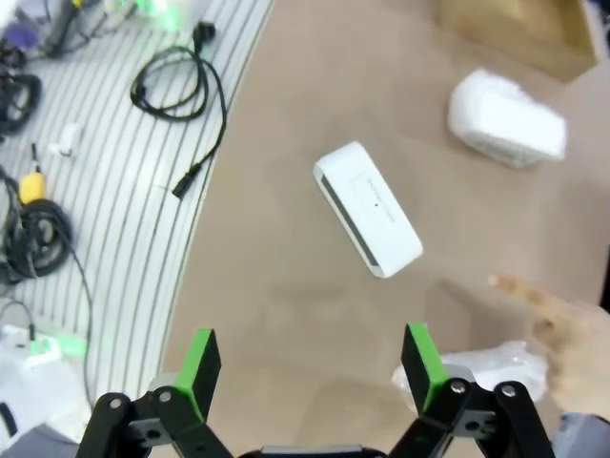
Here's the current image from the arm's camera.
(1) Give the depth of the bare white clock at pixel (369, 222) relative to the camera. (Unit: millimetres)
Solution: Around 326 mm
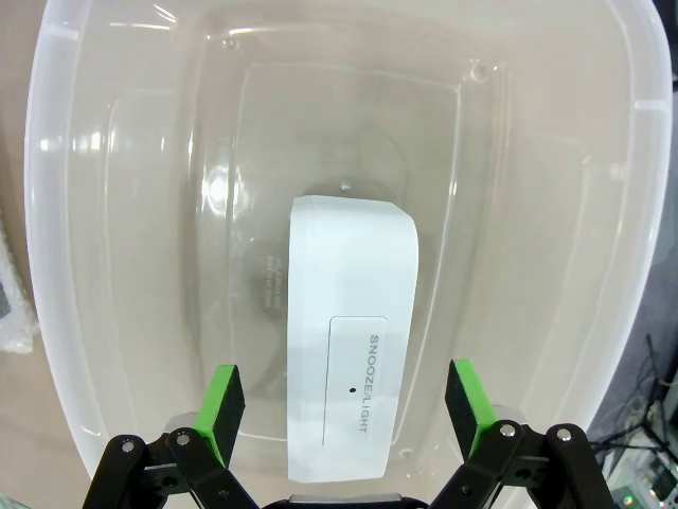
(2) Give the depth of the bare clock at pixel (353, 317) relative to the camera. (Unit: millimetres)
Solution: Around 141 mm
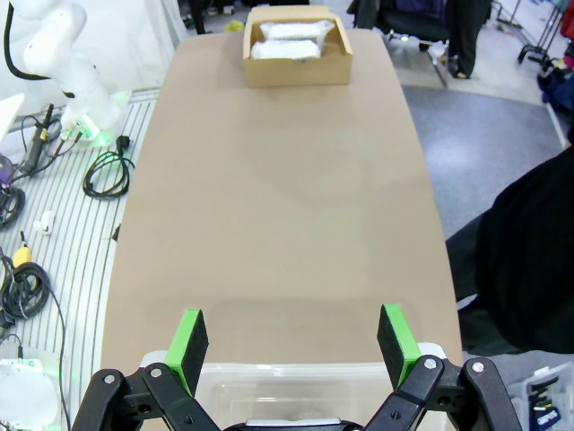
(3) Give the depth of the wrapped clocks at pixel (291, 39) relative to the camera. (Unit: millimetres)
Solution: Around 724 mm
